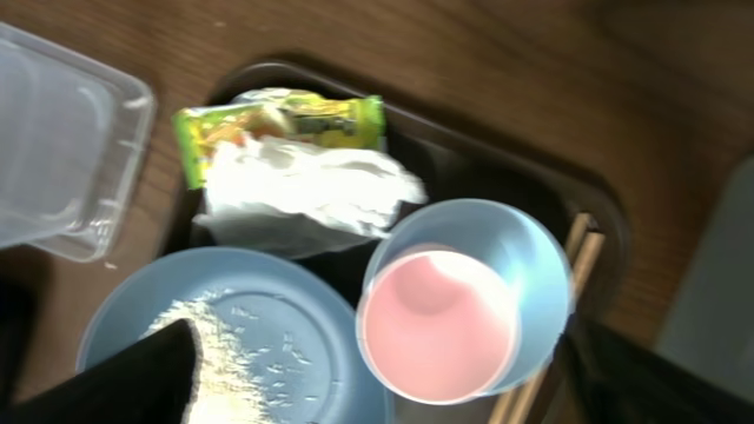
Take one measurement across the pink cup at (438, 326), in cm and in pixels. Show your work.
Real size ≈ 7.7 cm
Edge pixels: (357, 326), (518, 326)
Size in pixels = 518 - 357 = 161 px
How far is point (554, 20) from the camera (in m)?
0.260
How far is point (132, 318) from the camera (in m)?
0.259
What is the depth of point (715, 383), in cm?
22.4
